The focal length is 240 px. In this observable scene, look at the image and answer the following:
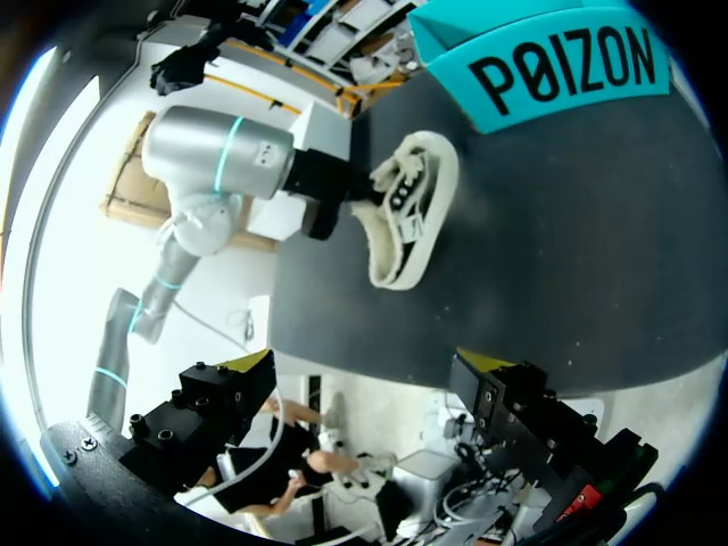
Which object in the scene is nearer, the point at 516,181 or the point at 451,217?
the point at 516,181

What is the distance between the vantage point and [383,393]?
127.3 centimetres

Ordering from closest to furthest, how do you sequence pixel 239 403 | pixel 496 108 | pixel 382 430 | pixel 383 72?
pixel 239 403, pixel 496 108, pixel 382 430, pixel 383 72

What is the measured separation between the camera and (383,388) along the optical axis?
128.4 cm

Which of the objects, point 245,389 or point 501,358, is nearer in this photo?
point 245,389

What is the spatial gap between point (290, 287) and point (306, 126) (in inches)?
17.75

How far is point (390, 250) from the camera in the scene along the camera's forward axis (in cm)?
35.9

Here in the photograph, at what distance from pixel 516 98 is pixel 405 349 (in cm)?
39.6

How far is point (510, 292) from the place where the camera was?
24.5cm

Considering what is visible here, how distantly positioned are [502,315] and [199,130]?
408 millimetres

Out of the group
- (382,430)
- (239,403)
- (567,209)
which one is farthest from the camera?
(382,430)

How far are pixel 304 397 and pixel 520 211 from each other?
6.159ft

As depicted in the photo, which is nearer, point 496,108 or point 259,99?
point 496,108

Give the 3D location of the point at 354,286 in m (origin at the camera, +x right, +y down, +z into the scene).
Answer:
(-0.021, 0.032, 0.465)

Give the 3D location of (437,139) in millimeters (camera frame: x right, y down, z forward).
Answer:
(102, -185, 296)

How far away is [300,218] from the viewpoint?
0.669 meters

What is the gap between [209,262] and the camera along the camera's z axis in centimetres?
133.0

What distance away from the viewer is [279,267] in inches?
31.48

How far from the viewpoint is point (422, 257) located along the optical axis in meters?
0.319

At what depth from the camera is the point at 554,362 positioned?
0.184m

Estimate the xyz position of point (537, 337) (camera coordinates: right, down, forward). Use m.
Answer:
(0.189, 0.075, 0.208)

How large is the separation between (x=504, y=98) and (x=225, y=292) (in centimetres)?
163.8

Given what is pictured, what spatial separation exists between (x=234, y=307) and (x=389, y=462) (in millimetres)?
1373
